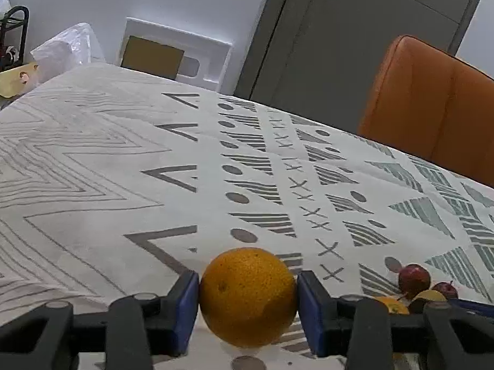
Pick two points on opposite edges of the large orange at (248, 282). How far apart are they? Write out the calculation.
Actual size: about 3.6 cm
Edge pixels: (248, 247), (248, 347)
Size in the image = 347 - 247 = 100 px
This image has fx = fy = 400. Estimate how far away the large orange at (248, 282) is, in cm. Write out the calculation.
Depth = focal length * actual size / size in the image = 400 * 3.6 / 100 = 14.4 cm
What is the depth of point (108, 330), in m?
0.081
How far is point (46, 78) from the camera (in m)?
1.397
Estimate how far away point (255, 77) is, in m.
1.689
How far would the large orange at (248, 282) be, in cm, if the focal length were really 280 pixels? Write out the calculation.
Depth = focal length * actual size / size in the image = 280 * 3.6 / 100 = 10.1 cm
